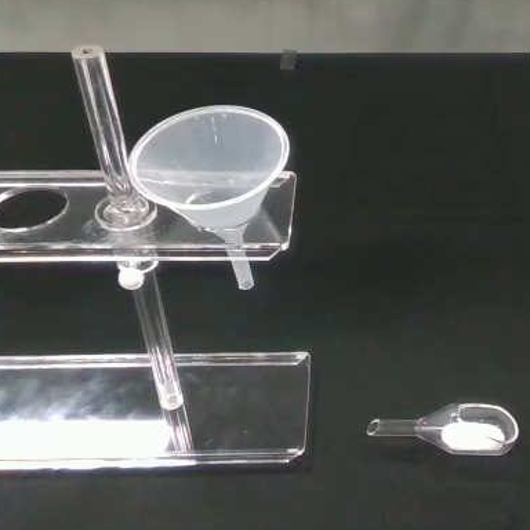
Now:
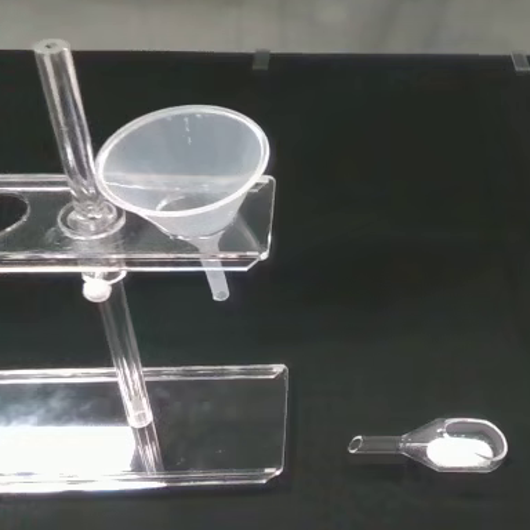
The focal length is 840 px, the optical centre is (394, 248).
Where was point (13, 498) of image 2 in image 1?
[53, 474]
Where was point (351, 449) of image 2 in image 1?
[369, 431]
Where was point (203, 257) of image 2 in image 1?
[229, 247]
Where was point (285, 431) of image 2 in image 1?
[307, 414]
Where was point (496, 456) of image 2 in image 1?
[507, 439]
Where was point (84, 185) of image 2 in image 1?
[119, 181]
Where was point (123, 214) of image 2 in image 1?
[155, 208]
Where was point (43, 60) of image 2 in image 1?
[80, 64]
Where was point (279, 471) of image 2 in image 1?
[301, 451]
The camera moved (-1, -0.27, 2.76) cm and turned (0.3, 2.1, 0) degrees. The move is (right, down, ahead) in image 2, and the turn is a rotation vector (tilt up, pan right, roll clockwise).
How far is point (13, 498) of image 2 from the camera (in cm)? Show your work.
In image 1: (53, 474)
Lens distortion: small
Corrected for the turn = (53, 474) rotated by (-0.3, -2.1, 0) degrees = (16, 482)
Parallax in y = 482 - 498 = -16 px
Pixels from centre = 482 - 248 = 234 px
Depth = (focal length * move down - pixels from centre * move ahead) / parallax = (840 * (-0.27) - 234 * 2.76) / (-16) = (-226.8 - 645.84) / (-16) = -872.64 / (-16) = 54.5 cm
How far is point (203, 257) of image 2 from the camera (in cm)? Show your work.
In image 1: (229, 247)
Lens distortion: small
Corrected for the turn = (229, 247) rotated by (-0.3, -2.1, 0) degrees = (197, 251)
Parallax in x = 197 - 203 = -6 px, too small to triangulate
Estimated depth ≈ 44.7 cm
